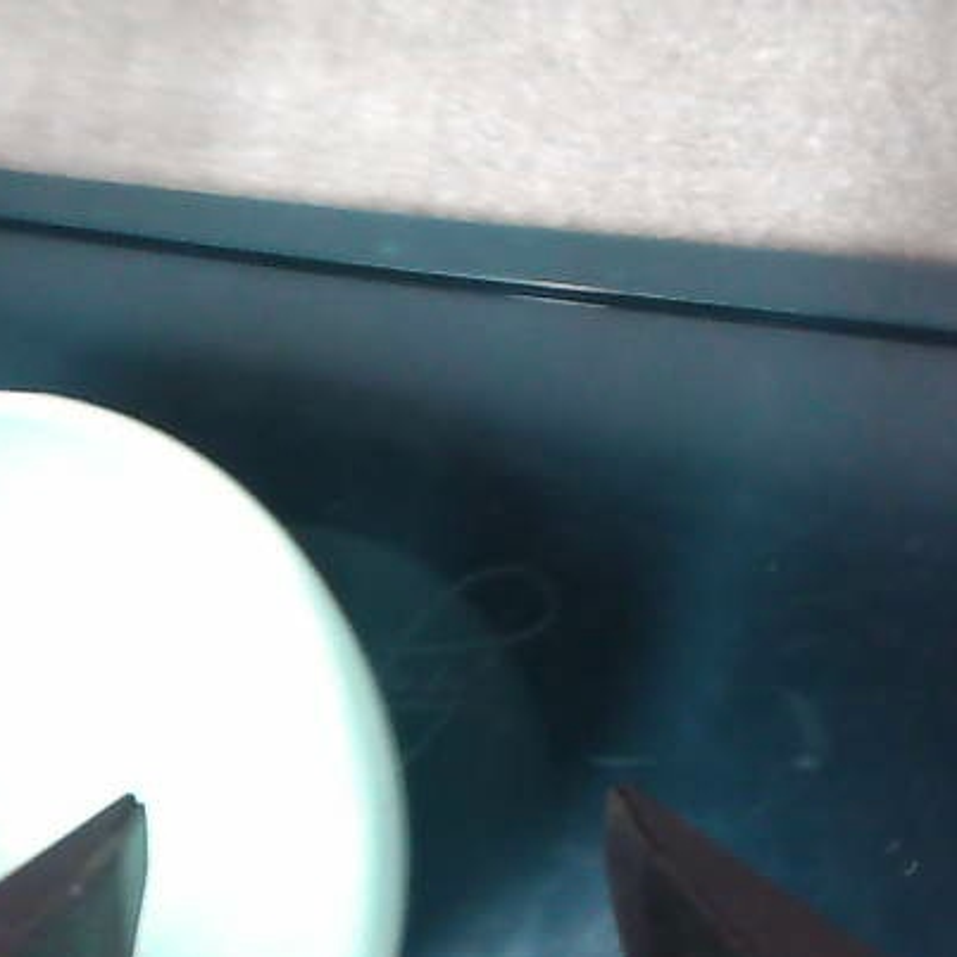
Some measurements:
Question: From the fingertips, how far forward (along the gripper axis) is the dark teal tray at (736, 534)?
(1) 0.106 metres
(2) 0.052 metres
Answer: (2)

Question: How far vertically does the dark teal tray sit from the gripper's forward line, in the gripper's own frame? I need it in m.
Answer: Up by 0.017 metres.

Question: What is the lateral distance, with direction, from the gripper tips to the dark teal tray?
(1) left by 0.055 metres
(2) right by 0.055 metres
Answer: (2)

